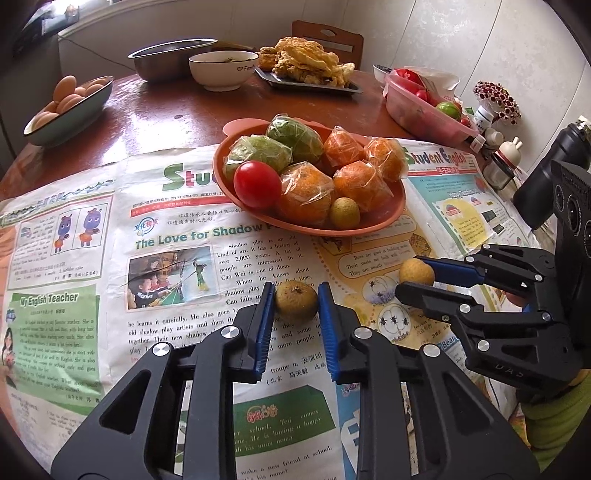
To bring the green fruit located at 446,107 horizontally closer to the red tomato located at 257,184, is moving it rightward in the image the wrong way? yes
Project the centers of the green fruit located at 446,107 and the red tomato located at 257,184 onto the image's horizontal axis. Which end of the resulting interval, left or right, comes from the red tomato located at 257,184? left
